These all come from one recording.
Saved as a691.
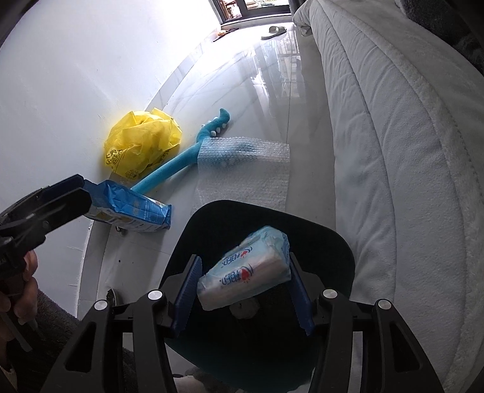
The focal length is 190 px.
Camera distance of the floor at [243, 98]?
The floor at [243, 98] sits about 775 mm away.
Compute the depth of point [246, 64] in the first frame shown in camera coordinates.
I'd estimate 921 mm.
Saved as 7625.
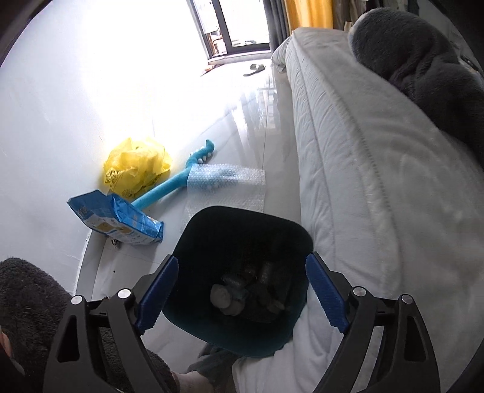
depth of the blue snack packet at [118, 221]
Approximately 435 mm.
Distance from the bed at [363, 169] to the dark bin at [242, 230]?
About 225 mm, straight-line.
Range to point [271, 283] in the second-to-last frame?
Looks like 95 mm.
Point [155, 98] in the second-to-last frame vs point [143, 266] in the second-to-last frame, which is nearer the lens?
Point [143, 266] in the second-to-last frame is nearer.
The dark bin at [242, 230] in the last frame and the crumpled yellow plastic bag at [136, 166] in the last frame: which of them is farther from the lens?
Probably the crumpled yellow plastic bag.
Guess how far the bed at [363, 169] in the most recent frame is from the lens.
The camera is 141 mm from the bed at [363, 169] in the most recent frame.
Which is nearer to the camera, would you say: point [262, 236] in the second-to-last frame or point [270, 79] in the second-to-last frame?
Point [262, 236] in the second-to-last frame is in front.
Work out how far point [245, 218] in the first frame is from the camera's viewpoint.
Maybe 243 mm.
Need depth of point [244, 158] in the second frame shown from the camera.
Roughly 765 mm from the viewpoint.
